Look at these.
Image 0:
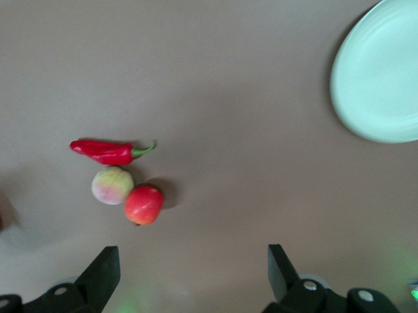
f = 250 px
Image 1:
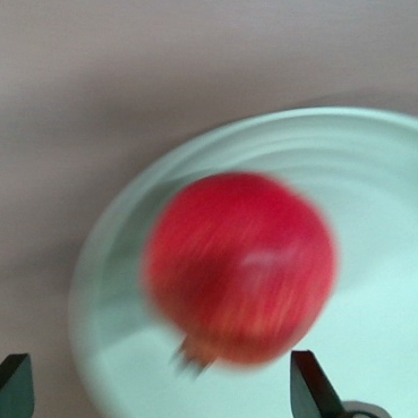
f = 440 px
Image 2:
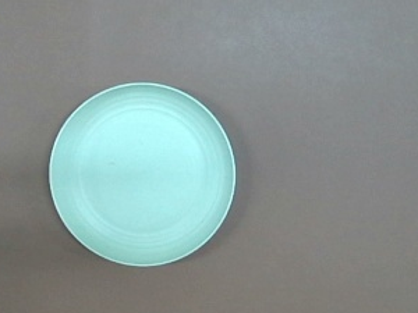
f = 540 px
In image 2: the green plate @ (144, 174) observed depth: 67cm
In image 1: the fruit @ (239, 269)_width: 7cm
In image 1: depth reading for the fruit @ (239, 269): 15cm
